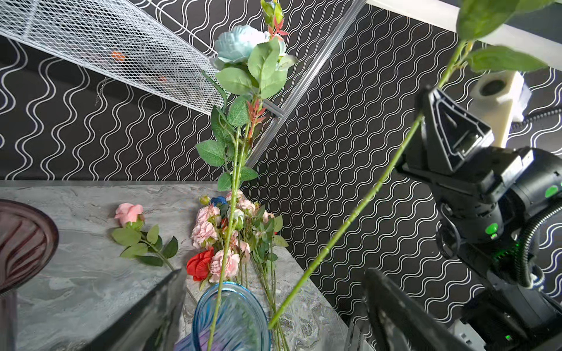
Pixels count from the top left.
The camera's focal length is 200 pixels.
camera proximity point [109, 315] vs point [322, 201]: point [109, 315]
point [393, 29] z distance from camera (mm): 743
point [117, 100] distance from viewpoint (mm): 464
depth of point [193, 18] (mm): 452
